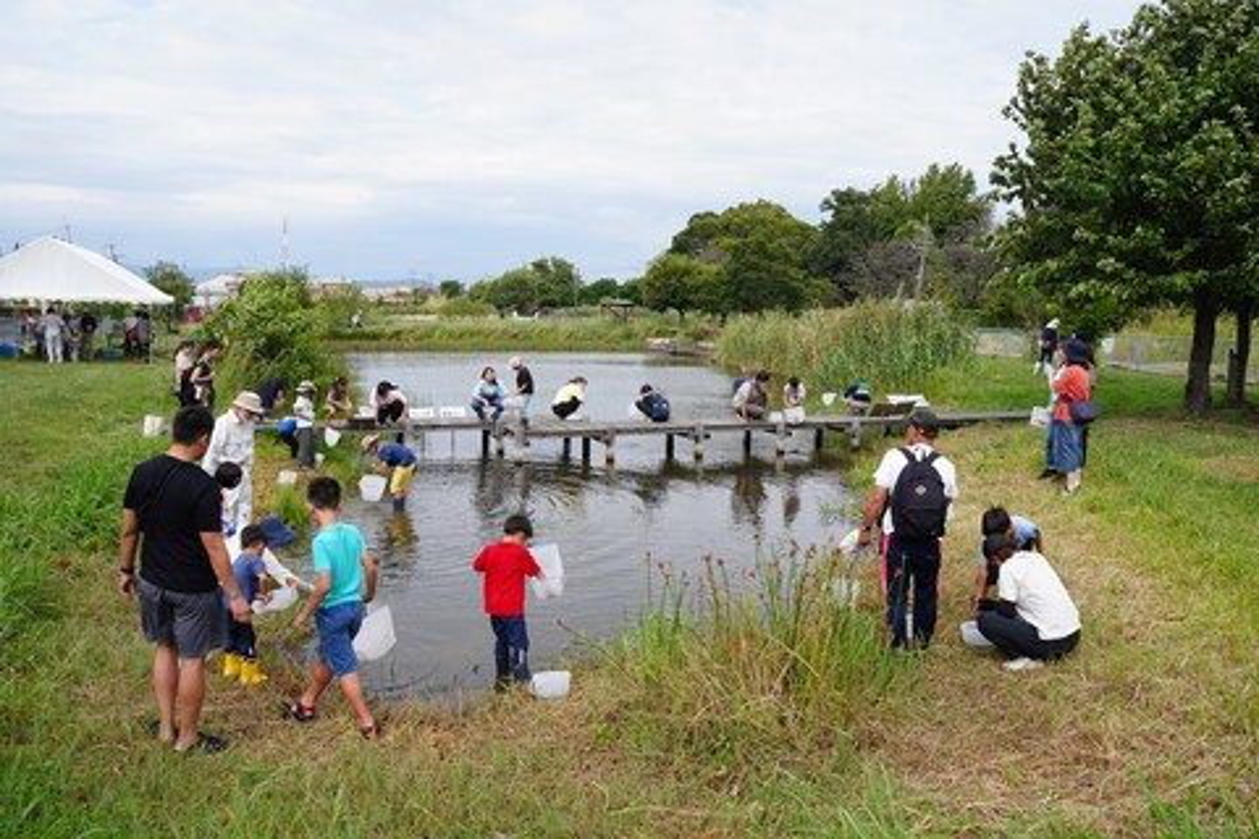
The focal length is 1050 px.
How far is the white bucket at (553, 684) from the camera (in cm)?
648.0
